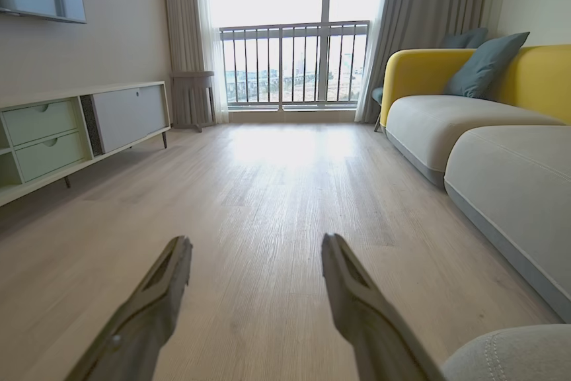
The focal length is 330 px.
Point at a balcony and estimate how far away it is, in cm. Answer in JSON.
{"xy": [275, 61], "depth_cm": 365.0}
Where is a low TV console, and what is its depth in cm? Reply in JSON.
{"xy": [29, 139], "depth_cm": 139.6}
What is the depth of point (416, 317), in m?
0.82
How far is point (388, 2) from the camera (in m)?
3.07
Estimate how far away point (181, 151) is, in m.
2.56
